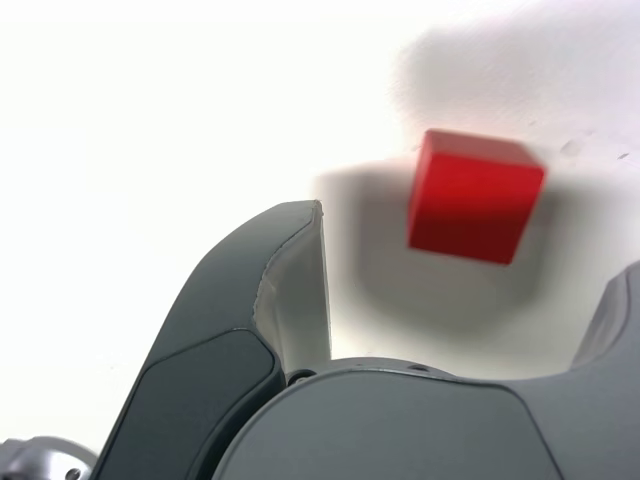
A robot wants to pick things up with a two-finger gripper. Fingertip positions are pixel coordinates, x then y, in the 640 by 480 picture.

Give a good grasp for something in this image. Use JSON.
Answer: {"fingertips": [[433, 267], [481, 74]]}

